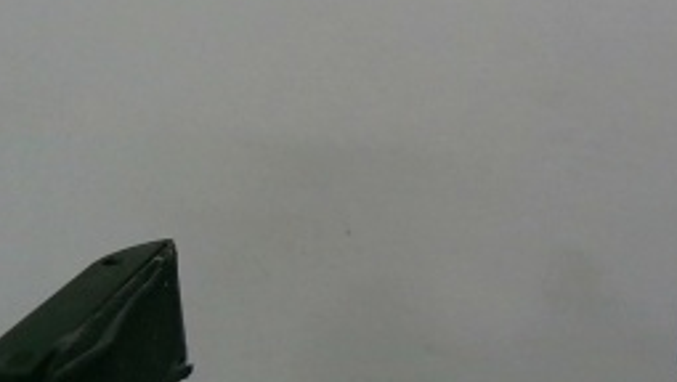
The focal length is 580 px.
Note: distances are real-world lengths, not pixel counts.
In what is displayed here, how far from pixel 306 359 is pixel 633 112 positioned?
12.5 centimetres

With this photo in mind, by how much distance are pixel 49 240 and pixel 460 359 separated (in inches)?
4.26

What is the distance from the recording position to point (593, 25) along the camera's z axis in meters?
0.200

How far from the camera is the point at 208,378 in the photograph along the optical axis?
0.425 ft

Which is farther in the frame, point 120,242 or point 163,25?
point 163,25

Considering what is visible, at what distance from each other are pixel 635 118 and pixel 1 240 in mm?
183

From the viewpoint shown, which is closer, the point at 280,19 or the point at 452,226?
the point at 452,226

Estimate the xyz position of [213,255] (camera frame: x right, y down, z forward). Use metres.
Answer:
(-0.031, 0.017, 0.148)

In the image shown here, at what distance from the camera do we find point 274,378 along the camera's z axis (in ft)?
0.423

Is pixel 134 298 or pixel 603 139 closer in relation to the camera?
pixel 134 298

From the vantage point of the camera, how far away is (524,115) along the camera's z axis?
0.574 ft

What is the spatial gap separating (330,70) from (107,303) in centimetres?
12.9

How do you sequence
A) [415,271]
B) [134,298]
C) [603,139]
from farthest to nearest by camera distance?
1. [603,139]
2. [415,271]
3. [134,298]

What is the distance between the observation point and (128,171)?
166 millimetres

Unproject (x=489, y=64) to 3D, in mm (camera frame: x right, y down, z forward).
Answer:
(50, -41, 189)

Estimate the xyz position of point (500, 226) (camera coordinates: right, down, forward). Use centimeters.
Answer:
(4.3, 1.0, 15.1)

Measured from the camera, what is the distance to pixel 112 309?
0.241 feet

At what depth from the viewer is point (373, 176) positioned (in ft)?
0.532

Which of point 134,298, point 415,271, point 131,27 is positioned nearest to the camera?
point 134,298

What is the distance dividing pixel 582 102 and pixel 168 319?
0.144 metres

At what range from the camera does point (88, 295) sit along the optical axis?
0.075 m

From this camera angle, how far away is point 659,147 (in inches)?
6.53

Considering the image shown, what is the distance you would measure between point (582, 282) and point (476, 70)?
7.9 centimetres
